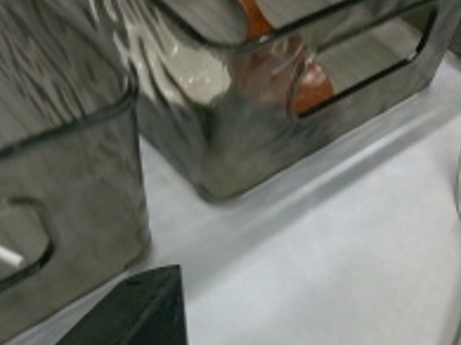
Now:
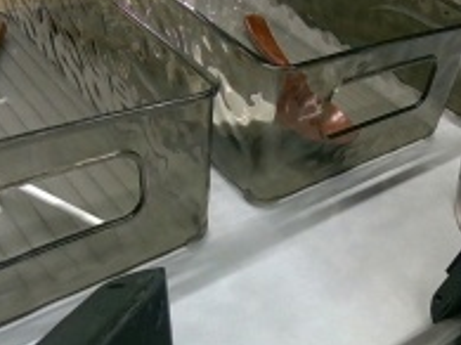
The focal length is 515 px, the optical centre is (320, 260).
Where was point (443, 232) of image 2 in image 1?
[441, 226]
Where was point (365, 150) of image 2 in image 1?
[347, 118]
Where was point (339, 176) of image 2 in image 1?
[315, 153]
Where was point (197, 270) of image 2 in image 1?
hidden
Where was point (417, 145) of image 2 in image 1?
[410, 101]
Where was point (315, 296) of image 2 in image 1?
[287, 329]
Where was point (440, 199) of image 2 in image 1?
[438, 178]
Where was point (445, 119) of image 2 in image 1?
[445, 63]
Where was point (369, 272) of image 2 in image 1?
[353, 290]
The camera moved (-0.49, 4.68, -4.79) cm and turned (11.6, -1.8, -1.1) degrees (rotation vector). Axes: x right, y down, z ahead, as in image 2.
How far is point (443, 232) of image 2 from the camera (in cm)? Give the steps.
Same point in image 1: (441, 226)
Lens distortion: small
With the camera's turn undone = (441, 226) rotated by (-11.6, 1.8, 1.1) degrees = (459, 333)
Disparity in y = 333 - 232 = 101 px
Pixels from centre = 333 - 260 = 73 px
Depth = (focal length * move down - pixels from centre * move ahead) / disparity = (515 * 4.68 - 73 * (-4.79)) / 101 = (2410.2 - (-349.67)) / 101 = 2759.87 / 101 = 27.3 cm
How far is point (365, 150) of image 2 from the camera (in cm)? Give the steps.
Same point in image 1: (347, 118)
Lens distortion: small
With the camera's turn undone = (347, 118) rotated by (-11.6, 1.8, 1.1) degrees = (364, 226)
Disparity in y = 226 - 150 = 76 px
Pixels from centre = 226 - 260 = -34 px
Depth = (focal length * move down - pixels from centre * move ahead) / disparity = (515 * 4.68 - (-34) * (-4.79)) / 76 = (2410.2 - 162.86) / 76 = 2247.34 / 76 = 29.6 cm
